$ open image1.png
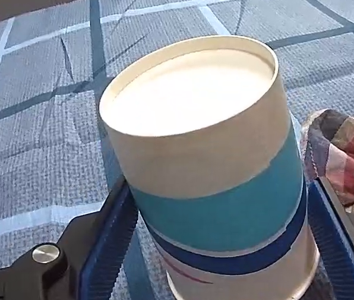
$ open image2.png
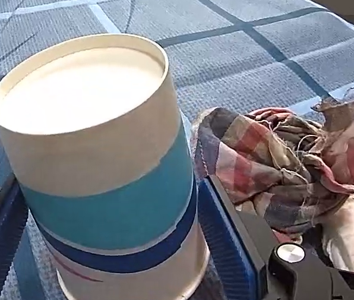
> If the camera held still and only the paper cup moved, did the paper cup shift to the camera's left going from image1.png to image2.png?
yes
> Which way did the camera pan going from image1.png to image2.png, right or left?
right
